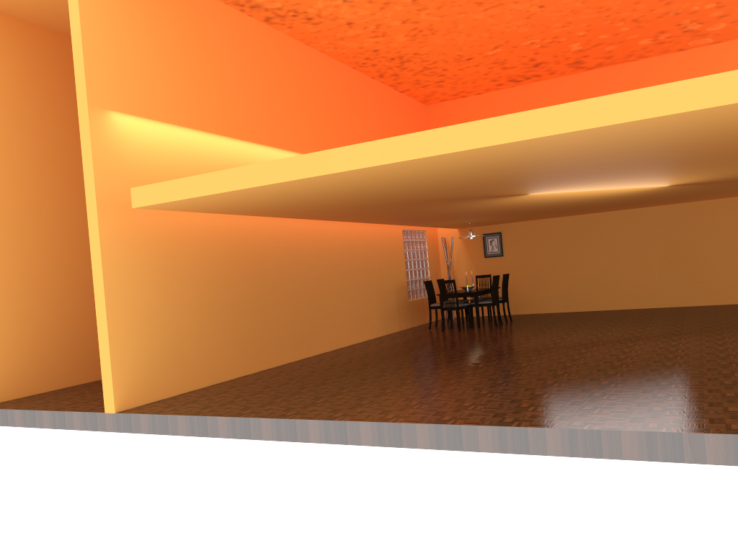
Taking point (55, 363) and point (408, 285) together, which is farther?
point (408, 285)

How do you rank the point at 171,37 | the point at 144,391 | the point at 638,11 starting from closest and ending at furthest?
the point at 144,391
the point at 171,37
the point at 638,11

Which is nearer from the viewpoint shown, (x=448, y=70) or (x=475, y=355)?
(x=475, y=355)

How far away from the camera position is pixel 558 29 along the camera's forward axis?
8992mm

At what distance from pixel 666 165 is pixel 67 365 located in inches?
262

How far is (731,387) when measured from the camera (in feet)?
14.6

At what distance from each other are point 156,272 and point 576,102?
409 centimetres

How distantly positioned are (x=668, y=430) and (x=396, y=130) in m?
8.47

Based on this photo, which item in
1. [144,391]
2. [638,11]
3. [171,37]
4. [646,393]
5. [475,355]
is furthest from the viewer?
[638,11]

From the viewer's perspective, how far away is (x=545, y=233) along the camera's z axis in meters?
11.6

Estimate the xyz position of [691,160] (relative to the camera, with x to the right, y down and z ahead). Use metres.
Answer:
(2.69, -0.97, 5.33)

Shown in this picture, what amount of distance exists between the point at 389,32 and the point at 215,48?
2601 mm

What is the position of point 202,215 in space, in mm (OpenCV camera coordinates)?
(-1733, -633, 6639)

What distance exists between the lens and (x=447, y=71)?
1048 cm

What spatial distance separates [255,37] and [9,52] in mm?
2705

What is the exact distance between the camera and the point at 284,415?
4781 millimetres

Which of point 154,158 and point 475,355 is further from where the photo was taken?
point 475,355

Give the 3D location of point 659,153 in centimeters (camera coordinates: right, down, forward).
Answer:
(218, -92, 480)

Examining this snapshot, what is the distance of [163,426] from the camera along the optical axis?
5230 mm

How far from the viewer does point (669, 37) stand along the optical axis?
9719mm

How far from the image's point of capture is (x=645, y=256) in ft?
35.6

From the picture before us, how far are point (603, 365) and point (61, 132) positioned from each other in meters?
6.52

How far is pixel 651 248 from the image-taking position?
426 inches
